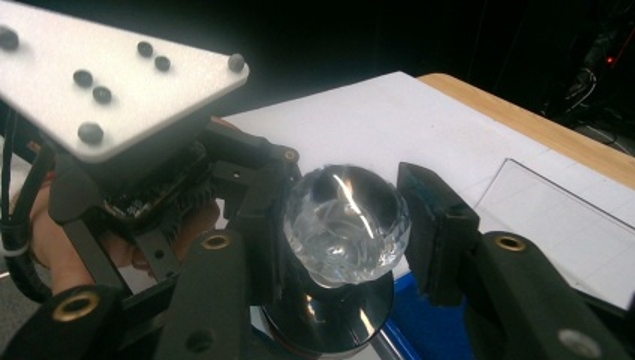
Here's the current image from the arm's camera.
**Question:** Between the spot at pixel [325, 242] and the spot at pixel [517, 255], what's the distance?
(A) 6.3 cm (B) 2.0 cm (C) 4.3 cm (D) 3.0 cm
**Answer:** (C)

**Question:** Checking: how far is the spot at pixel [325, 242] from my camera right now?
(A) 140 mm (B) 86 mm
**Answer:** (B)

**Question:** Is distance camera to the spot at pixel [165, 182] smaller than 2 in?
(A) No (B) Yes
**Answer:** (A)

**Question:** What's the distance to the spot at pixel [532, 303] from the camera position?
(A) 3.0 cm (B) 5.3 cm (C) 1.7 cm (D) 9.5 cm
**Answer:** (B)

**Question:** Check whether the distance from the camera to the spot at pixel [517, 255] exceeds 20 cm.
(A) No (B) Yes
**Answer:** (A)

